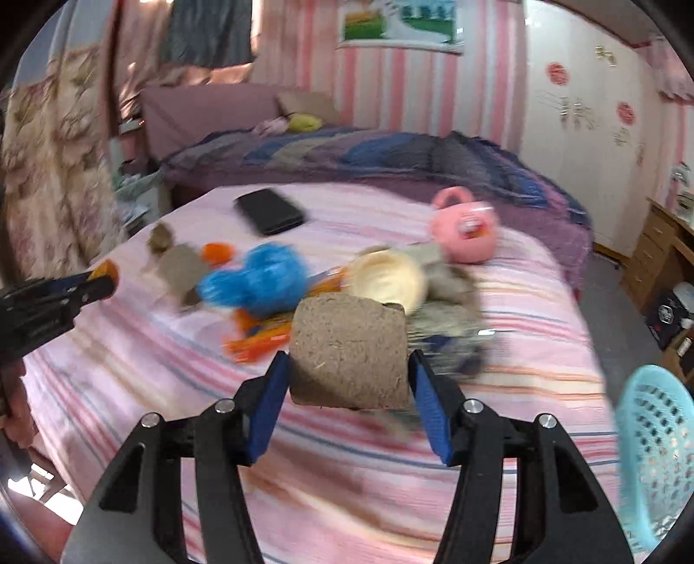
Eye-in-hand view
### Depth estimate for the brown paper cup at [349, 354], please. Measure in meters. Roughly is fine. Format: JSON
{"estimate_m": 0.11}

### Identify whichever of the spot at pixel [469, 108] and the spot at pixel [364, 171] lies farther from the camera. Format: JSON
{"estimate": "spot at pixel [469, 108]"}

### Find the real distance, not the image one, between the brown paper cup at [349, 354] and the spot at pixel [364, 171]. Measure in meters. Roughly is fine. Format: JSON
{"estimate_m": 0.85}

### From the camera, how far is the spot at pixel [406, 80], in meters? Roughly is fine. Format: JSON
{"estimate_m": 2.06}

